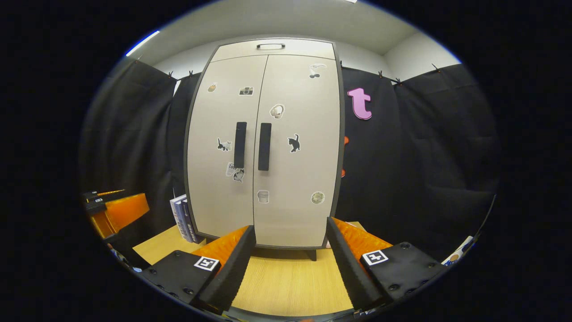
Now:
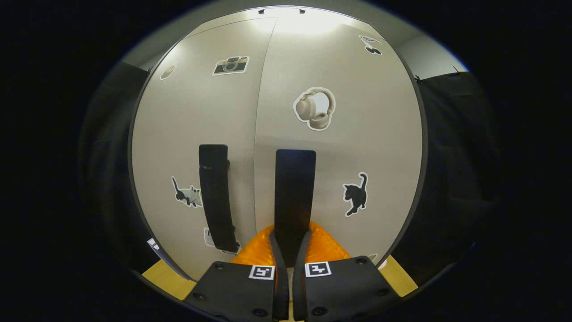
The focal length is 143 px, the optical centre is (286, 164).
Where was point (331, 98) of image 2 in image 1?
[283, 108]
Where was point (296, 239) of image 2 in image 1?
[267, 154]
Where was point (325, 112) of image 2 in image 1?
[280, 113]
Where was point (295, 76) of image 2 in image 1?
[271, 99]
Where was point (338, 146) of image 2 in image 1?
[285, 124]
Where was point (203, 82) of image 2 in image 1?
[233, 98]
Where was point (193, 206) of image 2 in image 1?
[226, 151]
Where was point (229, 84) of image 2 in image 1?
[246, 102]
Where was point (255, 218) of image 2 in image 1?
[253, 153]
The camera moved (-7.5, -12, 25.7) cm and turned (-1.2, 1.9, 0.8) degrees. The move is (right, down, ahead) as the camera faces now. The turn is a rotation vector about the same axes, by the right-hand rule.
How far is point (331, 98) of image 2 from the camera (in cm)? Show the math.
Same point in image 1: (283, 108)
Lens distortion: too large to triangulate
Depth ≈ 14.3 cm
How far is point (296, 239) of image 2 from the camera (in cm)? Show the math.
Same point in image 1: (267, 154)
Lens distortion: too large to triangulate
Depth ≈ 12.1 cm
